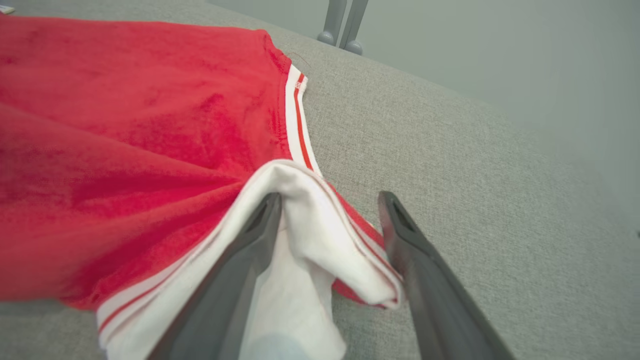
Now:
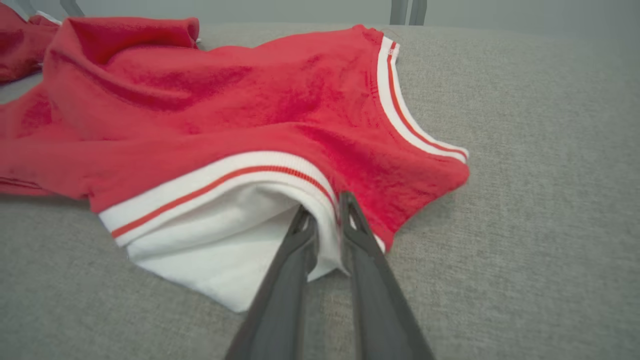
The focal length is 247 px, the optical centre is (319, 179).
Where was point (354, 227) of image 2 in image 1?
on the gripper
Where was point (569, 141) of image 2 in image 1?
hidden
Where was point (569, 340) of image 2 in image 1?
out of view
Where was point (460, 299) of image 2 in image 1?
out of view
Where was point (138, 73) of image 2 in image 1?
out of view
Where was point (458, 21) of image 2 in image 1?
[388, 44]
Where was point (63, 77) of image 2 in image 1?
out of view
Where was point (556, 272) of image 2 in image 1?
out of view
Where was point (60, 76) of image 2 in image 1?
out of view
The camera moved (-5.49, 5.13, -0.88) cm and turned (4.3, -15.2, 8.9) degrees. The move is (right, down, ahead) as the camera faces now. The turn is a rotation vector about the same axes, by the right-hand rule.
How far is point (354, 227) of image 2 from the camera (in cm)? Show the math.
Match in image 1: it moves with the camera, so can't triangulate
Depth by eye: about 8.4 cm
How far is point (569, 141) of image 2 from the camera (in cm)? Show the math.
Match in image 1: hidden, so can't triangulate
Depth by eye: about 14.7 cm
